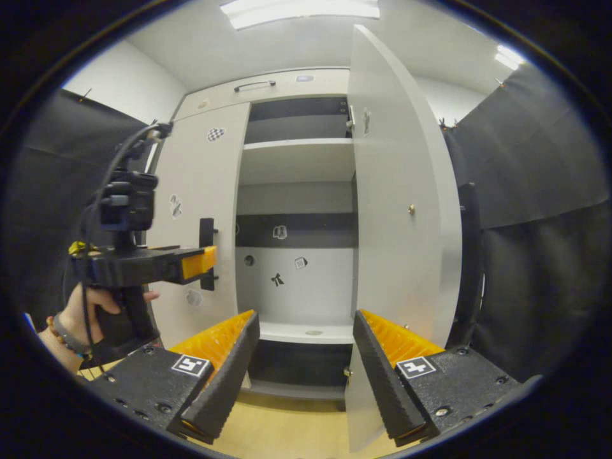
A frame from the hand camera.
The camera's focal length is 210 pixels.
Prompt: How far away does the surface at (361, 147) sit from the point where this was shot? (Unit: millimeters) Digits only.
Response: 326

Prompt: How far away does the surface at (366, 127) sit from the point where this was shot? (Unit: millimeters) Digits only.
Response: 266

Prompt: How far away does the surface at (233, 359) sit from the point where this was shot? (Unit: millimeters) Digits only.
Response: 78

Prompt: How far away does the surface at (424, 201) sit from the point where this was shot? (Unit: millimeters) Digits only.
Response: 116

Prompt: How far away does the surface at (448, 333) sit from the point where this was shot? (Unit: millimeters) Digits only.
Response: 87

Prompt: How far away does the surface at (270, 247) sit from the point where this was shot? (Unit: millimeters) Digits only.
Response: 712

